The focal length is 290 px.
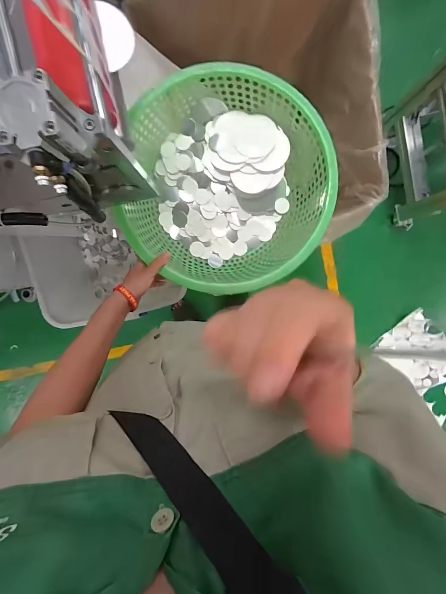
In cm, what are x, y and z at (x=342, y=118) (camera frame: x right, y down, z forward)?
(30.9, -46.1, 75.6)

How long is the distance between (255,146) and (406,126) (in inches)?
34.52

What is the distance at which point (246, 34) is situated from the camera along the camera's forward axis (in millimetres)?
773

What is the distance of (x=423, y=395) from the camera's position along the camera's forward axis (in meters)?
1.421

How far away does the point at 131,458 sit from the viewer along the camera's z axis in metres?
0.231

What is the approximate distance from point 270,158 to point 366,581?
2.134 ft

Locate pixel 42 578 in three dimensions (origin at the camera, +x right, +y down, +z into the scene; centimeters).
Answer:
(-9.3, 14.5, 15.1)

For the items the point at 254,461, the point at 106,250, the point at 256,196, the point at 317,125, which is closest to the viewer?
the point at 254,461

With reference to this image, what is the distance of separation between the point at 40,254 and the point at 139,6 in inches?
30.21

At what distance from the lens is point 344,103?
0.744m

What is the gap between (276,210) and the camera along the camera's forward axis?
0.685 m

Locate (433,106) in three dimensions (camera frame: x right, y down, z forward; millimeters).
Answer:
(826, -749, 1150)

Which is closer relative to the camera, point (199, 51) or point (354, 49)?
point (354, 49)

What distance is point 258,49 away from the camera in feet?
2.661

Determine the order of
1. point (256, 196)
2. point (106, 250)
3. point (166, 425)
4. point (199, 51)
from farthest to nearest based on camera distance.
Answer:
point (106, 250) → point (199, 51) → point (256, 196) → point (166, 425)

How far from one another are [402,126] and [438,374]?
1085 mm

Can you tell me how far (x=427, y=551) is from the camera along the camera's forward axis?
0.526ft

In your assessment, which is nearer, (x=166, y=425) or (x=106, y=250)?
(x=166, y=425)

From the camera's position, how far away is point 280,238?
68.4 centimetres

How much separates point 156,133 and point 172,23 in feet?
1.048

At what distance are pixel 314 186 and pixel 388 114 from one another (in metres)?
0.889

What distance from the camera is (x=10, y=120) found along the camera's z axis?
0.794 feet
